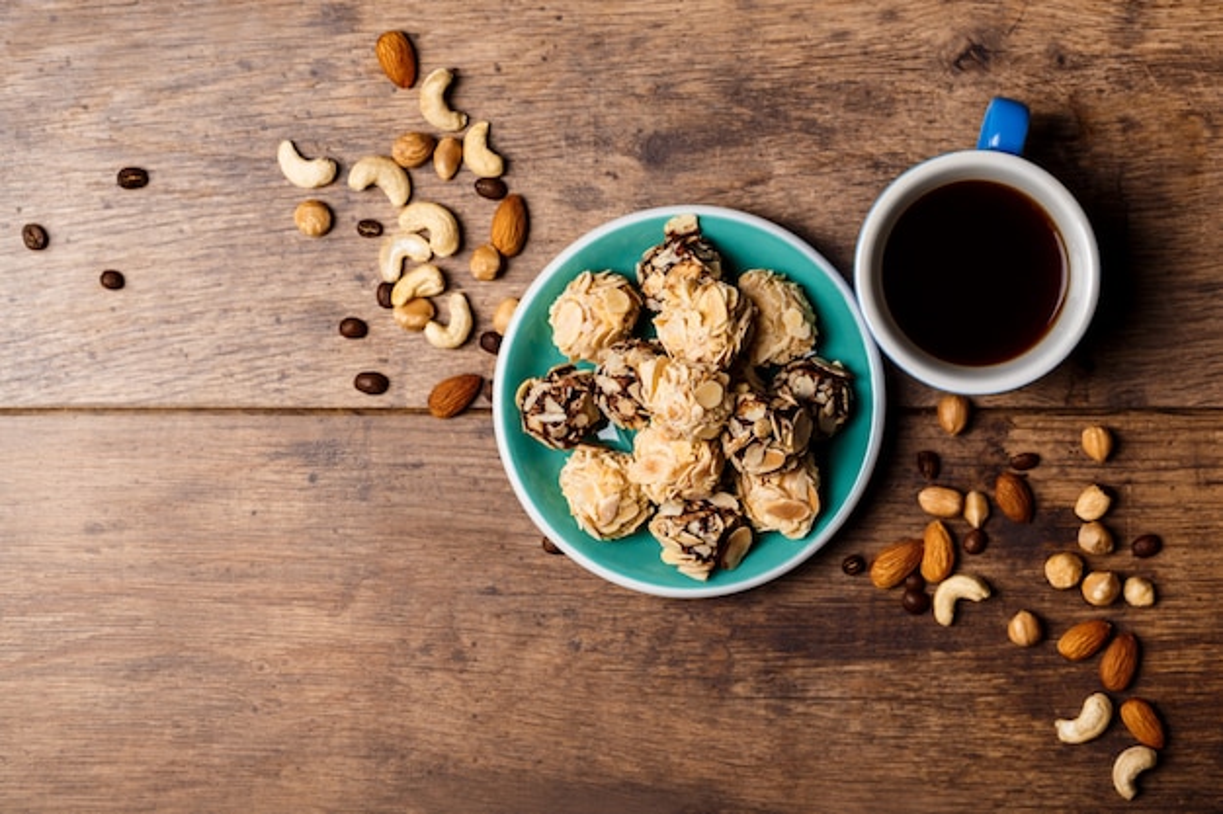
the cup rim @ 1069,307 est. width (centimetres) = 8.8
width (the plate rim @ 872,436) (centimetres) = 14.8
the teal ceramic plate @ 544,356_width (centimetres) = 14.7
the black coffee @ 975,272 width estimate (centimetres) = 6.8
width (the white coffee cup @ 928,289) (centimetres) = 8.8
